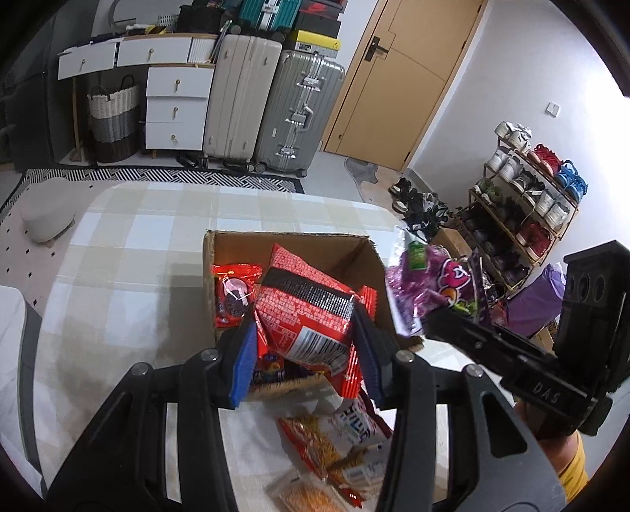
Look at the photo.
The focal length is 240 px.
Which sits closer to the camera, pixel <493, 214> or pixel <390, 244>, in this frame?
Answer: Pixel <390, 244>
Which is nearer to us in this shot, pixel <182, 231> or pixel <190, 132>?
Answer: Pixel <182, 231>
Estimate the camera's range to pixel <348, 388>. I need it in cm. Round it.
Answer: About 11 centimeters
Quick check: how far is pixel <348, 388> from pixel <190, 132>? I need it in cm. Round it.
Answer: About 136 centimeters
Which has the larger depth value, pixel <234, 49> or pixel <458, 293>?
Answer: Pixel <234, 49>
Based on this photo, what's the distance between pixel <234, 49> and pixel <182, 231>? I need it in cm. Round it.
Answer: About 101 centimeters
